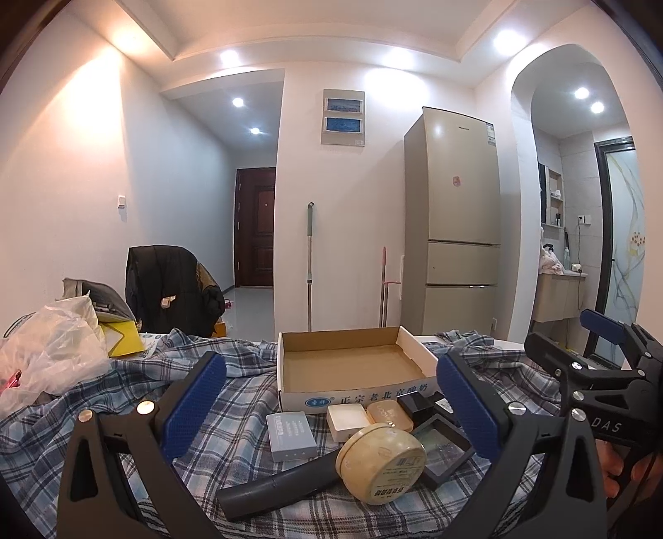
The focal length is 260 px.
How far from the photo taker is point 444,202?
4.238ft

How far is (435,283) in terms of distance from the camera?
1372 mm

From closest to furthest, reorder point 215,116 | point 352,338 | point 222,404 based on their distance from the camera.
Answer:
point 222,404 < point 352,338 < point 215,116

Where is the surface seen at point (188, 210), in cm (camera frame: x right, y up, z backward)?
(-170.9, 83.1, -262.1)

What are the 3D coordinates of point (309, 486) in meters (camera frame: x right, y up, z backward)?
(-0.020, -0.188, -0.176)

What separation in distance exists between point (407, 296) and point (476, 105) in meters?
1.872

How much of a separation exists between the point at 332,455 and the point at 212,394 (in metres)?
0.185

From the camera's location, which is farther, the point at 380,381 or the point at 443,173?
the point at 443,173

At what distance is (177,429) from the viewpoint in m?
0.063

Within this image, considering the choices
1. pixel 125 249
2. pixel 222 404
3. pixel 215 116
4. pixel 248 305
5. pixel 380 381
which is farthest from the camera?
pixel 248 305

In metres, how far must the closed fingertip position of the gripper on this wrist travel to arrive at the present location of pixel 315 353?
0.346

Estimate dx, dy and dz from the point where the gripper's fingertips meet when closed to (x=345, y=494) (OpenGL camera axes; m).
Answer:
(0.013, -0.163, -0.042)

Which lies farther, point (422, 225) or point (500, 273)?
point (500, 273)

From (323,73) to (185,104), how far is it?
5.346 ft

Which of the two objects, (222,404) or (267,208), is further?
(267,208)

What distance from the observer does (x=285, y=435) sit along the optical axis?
0.233m

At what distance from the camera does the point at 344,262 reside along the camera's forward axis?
1816 mm

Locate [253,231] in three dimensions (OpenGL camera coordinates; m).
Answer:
(-1.382, 0.857, -4.316)

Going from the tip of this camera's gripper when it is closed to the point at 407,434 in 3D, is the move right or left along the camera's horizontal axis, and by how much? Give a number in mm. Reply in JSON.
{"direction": "right", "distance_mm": 65}

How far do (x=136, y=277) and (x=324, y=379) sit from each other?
139.2cm

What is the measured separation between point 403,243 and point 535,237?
104.9cm

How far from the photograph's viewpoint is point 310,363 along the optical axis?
0.426m

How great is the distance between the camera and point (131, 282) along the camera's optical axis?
1.174 metres

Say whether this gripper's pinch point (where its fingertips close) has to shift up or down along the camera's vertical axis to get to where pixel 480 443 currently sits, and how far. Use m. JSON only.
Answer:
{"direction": "down", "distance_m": 0.022}

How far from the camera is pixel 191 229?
273.9 cm

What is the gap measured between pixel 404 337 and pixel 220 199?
12.867 ft

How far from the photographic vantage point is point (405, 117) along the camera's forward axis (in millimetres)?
1657
